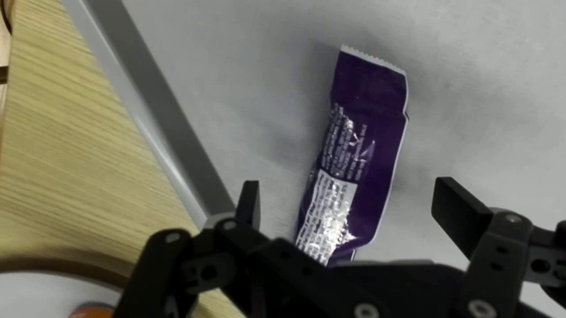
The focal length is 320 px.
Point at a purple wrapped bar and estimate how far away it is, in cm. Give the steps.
Location: (376, 141)
Opposite edges: (319, 151), (394, 170)
Size in the image = √((394 − 319)² + (170 − 151)²) = 77 px
Actual size ≈ 3.8 cm
Distance = focal length × actual size ÷ size in the image = 320 × 3.8 ÷ 77 = 15.8 cm
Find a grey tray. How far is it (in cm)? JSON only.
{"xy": [477, 101], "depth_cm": 16.5}
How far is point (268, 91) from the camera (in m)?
0.173
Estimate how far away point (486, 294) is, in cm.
7.5
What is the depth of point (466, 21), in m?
0.154
